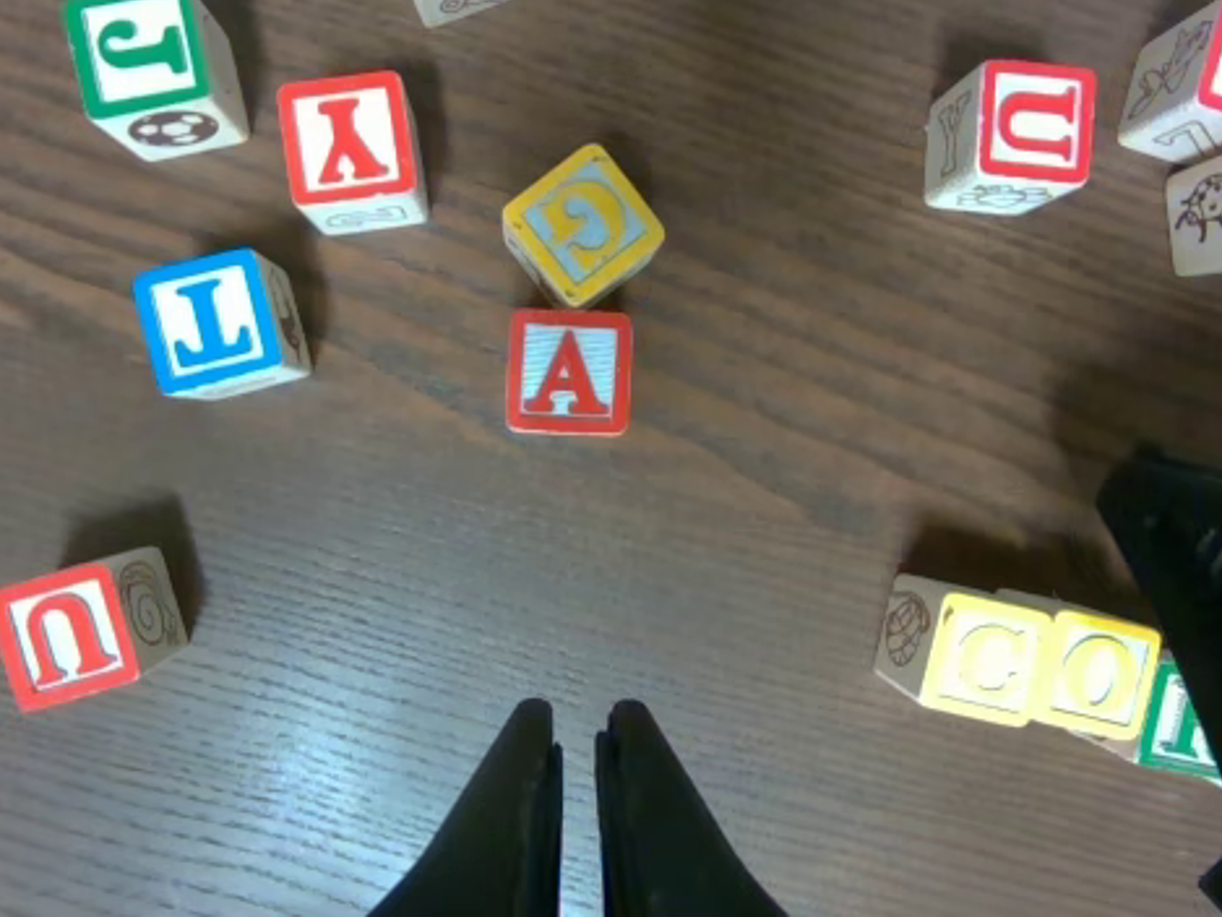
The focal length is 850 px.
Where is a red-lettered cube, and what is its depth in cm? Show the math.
Location: (345, 113)
Edges: (289, 163), (418, 144)
Span in pixels = √((418 − 289)² + (163 − 144)²) = 130 px
Real span ≈ 3.1 cm
Distance from the camera = focal length × real span / span in pixels = 850 × 3.1 / 130 = 20.3 cm
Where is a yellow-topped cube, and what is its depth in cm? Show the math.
Location: (582, 227)
Edges: (530, 270), (635, 189)
Span in pixels = √((635 − 530)² + (270 − 189)²) = 133 px
Real span ≈ 3.3 cm
Distance from the camera = focal length × real span / span in pixels = 850 × 3.3 / 133 = 21.1 cm
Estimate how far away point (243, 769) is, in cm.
23.4
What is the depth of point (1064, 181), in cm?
21.4
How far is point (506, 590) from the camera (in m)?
0.238
